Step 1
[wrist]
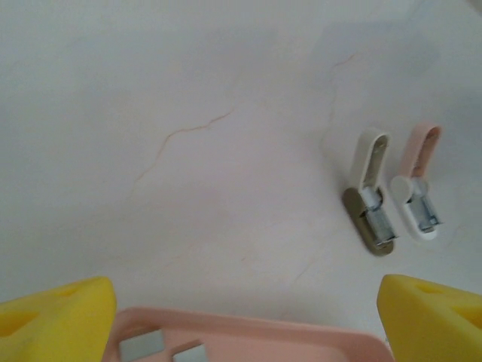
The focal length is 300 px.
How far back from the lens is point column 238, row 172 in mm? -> 273
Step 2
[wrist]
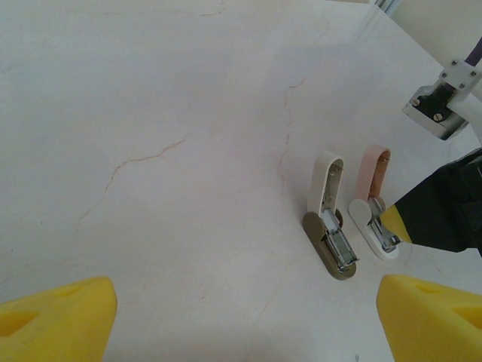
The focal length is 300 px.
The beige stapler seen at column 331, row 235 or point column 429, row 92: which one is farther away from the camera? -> beige stapler seen at column 331, row 235
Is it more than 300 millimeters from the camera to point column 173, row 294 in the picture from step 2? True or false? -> False
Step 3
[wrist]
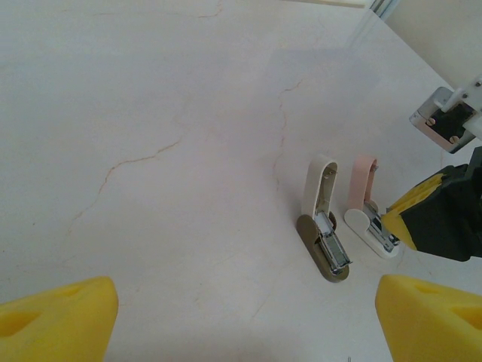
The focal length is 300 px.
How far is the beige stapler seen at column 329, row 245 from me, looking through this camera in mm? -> 262
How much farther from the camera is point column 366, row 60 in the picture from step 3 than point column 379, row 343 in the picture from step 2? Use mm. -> 310
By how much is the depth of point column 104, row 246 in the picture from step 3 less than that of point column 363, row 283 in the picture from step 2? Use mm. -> 53
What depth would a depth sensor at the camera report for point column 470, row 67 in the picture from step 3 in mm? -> 643
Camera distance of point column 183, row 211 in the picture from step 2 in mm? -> 250
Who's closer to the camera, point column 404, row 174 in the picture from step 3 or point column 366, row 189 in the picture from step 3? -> point column 366, row 189 in the picture from step 3
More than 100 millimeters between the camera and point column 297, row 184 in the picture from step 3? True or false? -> True
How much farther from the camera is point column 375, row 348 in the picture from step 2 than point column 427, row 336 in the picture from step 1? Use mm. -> 169
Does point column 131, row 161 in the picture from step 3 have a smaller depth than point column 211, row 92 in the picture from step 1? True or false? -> True
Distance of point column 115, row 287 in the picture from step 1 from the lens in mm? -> 202
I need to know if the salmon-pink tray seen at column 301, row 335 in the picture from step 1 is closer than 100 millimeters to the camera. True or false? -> False
